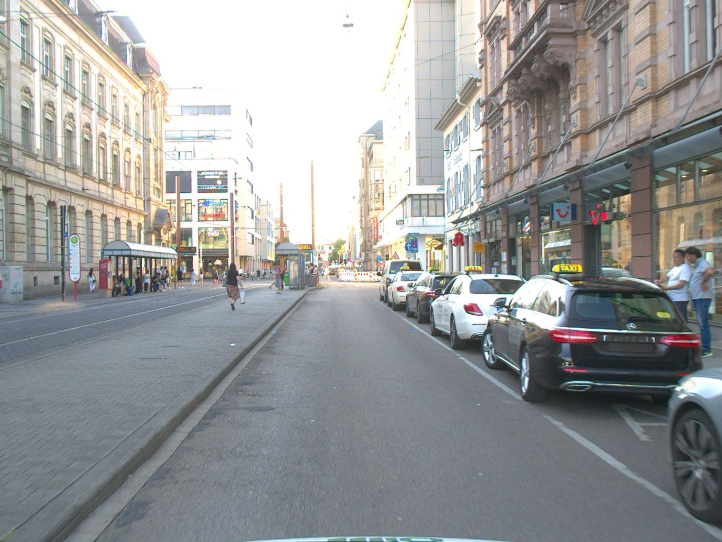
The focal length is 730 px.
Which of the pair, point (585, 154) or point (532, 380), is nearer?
point (532, 380)

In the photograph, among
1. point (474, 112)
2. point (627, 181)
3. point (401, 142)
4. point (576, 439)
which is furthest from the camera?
point (401, 142)

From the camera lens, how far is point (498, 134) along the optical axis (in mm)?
32235

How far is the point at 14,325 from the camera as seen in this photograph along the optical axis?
2076 cm

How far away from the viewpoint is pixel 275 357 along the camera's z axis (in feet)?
42.3

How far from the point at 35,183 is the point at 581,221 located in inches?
1229

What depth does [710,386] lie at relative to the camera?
478 centimetres

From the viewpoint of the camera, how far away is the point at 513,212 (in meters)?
28.9

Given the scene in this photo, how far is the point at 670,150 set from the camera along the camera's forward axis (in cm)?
1564

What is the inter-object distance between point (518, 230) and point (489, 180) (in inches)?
247

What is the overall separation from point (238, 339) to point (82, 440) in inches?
339

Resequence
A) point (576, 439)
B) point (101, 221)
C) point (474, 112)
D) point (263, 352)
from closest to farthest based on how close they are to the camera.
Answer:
point (576, 439) → point (263, 352) → point (474, 112) → point (101, 221)

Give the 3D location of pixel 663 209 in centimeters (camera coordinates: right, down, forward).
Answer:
(661, -127, 1607)

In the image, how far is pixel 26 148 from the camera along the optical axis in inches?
1593

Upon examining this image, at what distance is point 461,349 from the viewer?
14.4 meters

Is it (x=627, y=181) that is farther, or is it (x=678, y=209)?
(x=627, y=181)

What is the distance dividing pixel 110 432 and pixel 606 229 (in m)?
16.1

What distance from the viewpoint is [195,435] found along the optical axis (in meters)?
6.88

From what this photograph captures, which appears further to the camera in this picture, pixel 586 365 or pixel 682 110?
pixel 682 110

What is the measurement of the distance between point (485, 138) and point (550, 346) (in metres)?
27.2

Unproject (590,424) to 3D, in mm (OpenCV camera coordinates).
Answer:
(2359, 1501, 7532)

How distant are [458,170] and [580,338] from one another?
1380 inches

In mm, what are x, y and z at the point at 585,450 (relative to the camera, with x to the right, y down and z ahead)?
(1991, 1511, 6500)
